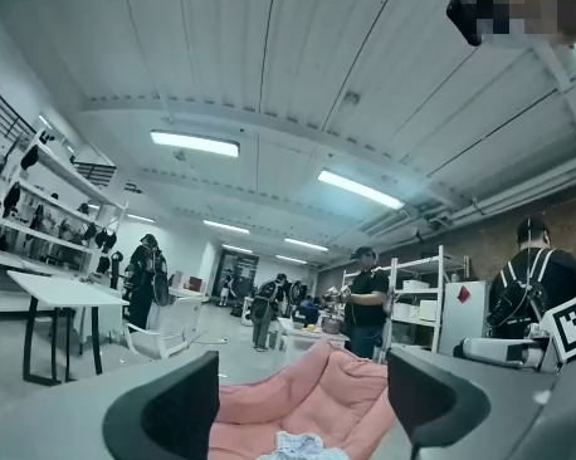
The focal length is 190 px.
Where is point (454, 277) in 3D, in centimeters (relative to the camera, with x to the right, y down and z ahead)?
(204.2, 52.3, 179.2)

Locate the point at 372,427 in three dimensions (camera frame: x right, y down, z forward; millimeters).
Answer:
(263, 629, 378)

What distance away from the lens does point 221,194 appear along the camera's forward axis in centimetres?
381.3

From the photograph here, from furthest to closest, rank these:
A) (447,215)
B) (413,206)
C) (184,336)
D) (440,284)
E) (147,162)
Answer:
(147,162) > (413,206) > (447,215) > (440,284) > (184,336)

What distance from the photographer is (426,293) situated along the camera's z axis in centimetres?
212.6

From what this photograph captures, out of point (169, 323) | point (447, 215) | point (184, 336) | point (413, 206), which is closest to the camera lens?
point (169, 323)

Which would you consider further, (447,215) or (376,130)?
(447,215)

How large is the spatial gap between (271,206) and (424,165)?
278.5 centimetres

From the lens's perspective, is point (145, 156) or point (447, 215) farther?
point (145, 156)

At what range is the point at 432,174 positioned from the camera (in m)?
2.160

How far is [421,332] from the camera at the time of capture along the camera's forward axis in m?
2.285

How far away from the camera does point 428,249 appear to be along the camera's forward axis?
2.966m

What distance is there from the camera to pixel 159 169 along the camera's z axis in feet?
11.584

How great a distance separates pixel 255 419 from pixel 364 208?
11.648 feet

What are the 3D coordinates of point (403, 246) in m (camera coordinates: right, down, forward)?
(2.429, 0.311, 3.604)

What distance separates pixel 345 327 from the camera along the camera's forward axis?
1.776m

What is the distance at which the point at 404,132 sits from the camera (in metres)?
1.774

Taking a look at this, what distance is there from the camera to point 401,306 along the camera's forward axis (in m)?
2.481

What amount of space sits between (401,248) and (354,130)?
9.161 feet

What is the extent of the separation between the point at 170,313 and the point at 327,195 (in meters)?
2.965

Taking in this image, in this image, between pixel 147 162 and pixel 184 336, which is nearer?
pixel 184 336

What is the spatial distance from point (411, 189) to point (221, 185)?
3.457 m

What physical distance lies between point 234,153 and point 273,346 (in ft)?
11.068
